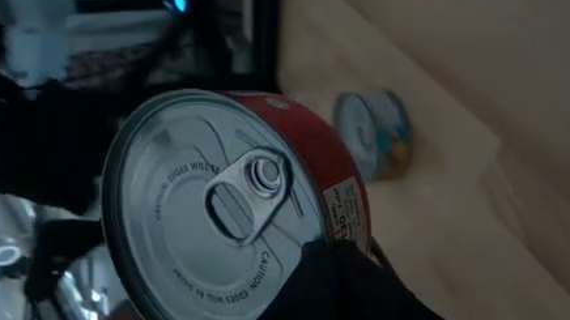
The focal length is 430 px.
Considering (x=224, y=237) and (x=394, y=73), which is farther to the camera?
(x=394, y=73)

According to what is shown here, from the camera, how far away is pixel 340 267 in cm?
8.5

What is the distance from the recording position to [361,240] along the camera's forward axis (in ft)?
0.40

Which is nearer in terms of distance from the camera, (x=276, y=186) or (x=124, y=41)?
(x=276, y=186)

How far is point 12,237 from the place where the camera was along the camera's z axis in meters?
4.18

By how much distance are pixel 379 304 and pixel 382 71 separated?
332 millimetres

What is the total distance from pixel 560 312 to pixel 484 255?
2.41 inches

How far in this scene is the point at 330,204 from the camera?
0.11m

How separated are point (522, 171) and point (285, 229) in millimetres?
188

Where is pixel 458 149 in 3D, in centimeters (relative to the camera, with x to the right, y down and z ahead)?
(12.2, -0.7, 29.8)

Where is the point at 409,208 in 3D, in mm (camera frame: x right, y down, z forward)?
(110, 43, 372)

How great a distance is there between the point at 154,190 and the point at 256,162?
0.04 meters

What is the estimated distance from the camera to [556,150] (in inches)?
8.79

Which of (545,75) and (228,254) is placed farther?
(545,75)

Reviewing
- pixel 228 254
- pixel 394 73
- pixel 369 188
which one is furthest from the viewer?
pixel 369 188

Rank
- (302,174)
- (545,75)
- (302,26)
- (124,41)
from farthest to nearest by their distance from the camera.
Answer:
1. (124,41)
2. (302,26)
3. (545,75)
4. (302,174)

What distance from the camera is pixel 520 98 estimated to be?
240 millimetres

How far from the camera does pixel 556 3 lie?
8.29 inches

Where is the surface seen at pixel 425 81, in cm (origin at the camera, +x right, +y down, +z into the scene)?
(10.6, -5.9, 32.0)

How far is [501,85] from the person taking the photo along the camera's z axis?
25.2cm

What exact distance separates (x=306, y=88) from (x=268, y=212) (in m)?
0.45

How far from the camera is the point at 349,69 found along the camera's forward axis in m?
0.43

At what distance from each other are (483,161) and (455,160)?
0.088 ft
